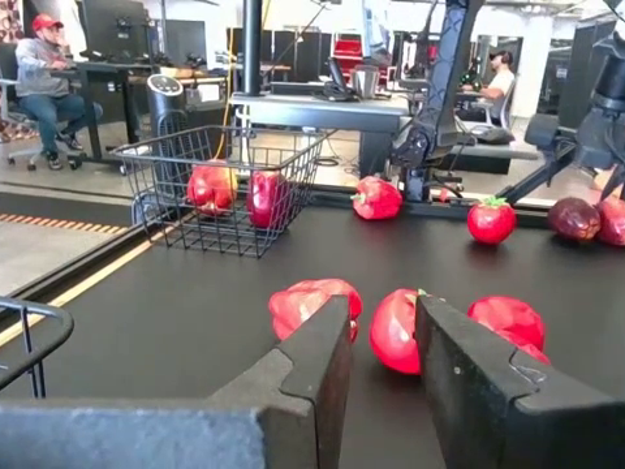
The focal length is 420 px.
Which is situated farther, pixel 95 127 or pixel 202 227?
pixel 95 127

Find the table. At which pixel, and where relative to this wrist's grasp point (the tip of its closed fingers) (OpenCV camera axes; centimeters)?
(111, 71), offset (-192.6, -157.7, 406.0)

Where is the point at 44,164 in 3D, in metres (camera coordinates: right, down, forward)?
(-2.712, -0.708, 4.492)

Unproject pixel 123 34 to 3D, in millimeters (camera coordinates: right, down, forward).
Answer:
(-1822, -1931, 4219)

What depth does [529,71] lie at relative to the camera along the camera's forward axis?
390.7cm

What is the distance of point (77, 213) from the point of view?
10.728 feet

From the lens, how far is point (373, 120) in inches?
40.24

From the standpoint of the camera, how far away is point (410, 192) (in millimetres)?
731

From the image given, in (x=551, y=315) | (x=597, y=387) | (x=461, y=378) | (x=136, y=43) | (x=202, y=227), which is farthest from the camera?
(x=136, y=43)

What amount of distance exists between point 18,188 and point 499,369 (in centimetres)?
449.2

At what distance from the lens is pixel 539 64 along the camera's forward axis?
12.709 ft

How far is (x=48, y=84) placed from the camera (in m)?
4.100

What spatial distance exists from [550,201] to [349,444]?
0.657 m

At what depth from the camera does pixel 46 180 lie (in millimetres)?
4023

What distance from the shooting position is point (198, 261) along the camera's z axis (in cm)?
54.3

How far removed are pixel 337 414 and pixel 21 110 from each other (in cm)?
514.0

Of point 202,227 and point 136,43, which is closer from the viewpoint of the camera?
point 202,227

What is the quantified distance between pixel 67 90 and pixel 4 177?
0.984m
